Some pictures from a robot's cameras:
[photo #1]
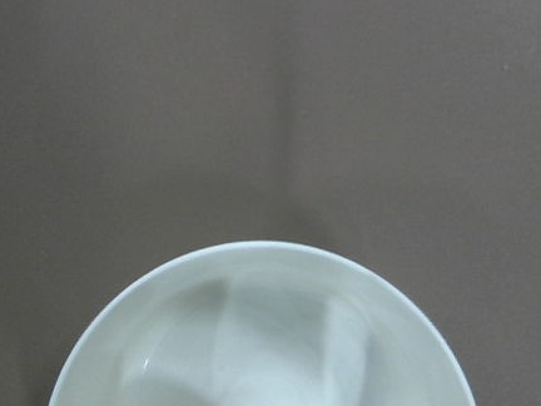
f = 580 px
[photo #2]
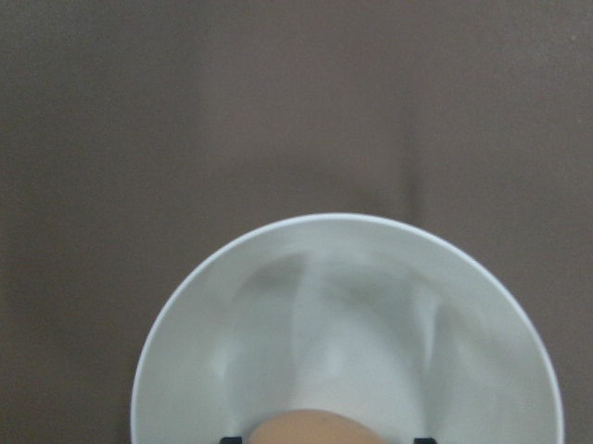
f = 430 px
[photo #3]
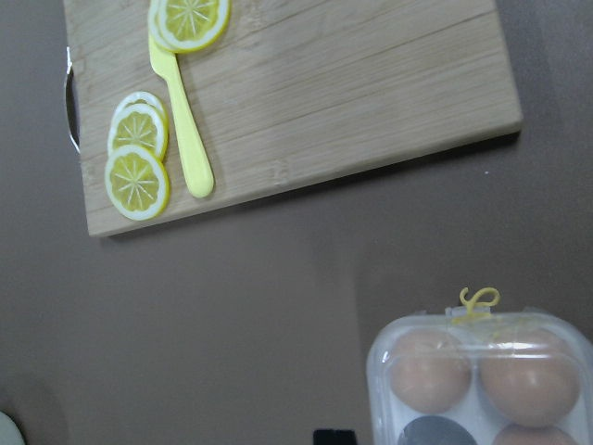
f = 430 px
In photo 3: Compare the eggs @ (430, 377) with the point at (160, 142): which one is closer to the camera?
the eggs @ (430, 377)
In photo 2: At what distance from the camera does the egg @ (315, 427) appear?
6.0 in
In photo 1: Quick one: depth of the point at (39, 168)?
8.1 in
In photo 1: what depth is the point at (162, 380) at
7.9 in
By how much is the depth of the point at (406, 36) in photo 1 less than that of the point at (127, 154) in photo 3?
4.3 in
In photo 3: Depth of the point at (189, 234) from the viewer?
13.2 in
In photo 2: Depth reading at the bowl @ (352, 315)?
6.5 in
